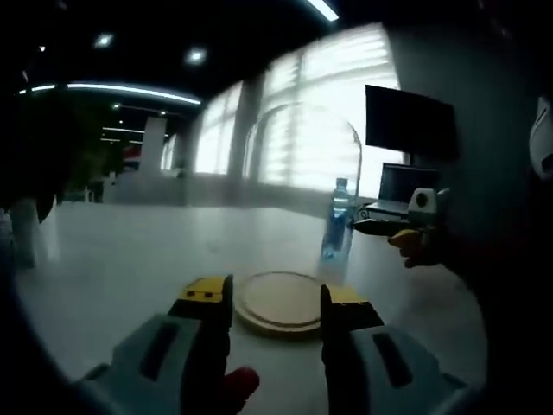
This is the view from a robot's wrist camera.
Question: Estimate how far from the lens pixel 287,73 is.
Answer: approx. 208 cm

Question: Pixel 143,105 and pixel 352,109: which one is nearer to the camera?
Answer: pixel 352,109

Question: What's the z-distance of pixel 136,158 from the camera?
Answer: approx. 375 cm

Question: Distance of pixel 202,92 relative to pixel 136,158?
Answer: approx. 255 cm

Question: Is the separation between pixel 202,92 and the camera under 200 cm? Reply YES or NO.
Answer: NO

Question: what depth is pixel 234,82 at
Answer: approx. 312 cm

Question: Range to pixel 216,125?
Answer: approx. 344 cm

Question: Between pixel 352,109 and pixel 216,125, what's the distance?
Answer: approx. 292 cm

